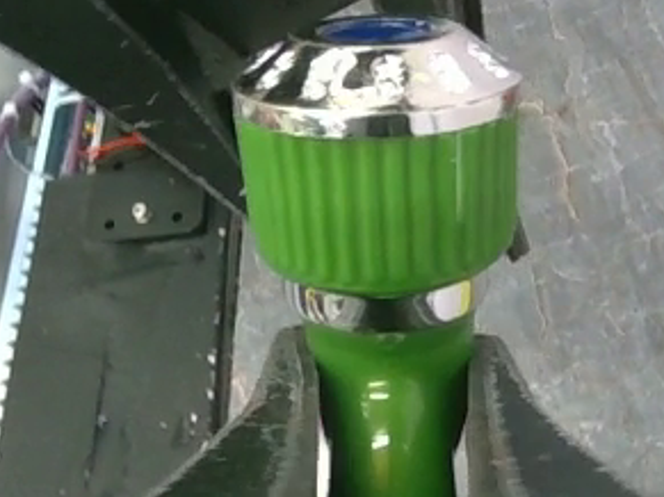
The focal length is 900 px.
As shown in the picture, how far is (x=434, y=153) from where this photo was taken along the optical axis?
0.107 metres

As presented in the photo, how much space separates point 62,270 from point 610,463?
313 mm

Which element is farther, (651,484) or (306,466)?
(651,484)

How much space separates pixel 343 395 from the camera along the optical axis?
11.9 centimetres

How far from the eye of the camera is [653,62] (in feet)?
1.613

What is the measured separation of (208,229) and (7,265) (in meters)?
0.121

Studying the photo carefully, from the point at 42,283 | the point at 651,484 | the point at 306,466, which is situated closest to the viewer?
the point at 306,466

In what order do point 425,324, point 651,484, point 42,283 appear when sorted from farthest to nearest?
point 42,283, point 651,484, point 425,324

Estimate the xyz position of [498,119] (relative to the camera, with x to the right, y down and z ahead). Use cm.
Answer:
(2.1, -1.6, 11.2)

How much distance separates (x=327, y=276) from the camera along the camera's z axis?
115 millimetres

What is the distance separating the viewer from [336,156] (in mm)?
108

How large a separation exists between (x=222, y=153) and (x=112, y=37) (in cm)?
3.5

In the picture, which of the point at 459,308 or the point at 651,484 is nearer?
the point at 459,308

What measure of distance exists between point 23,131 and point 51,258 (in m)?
0.103

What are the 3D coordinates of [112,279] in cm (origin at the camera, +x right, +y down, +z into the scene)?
(-11.9, 1.7, 50.7)

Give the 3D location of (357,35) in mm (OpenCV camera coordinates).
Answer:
(3, -28, 118)

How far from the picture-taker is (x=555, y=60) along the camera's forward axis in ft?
1.669

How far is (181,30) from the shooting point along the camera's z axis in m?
0.197

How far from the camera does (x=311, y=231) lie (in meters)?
0.114

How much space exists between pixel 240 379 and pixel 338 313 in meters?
0.352

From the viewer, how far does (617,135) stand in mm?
476

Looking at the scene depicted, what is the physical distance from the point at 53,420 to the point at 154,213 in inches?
4.84

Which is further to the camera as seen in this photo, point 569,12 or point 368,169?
point 569,12
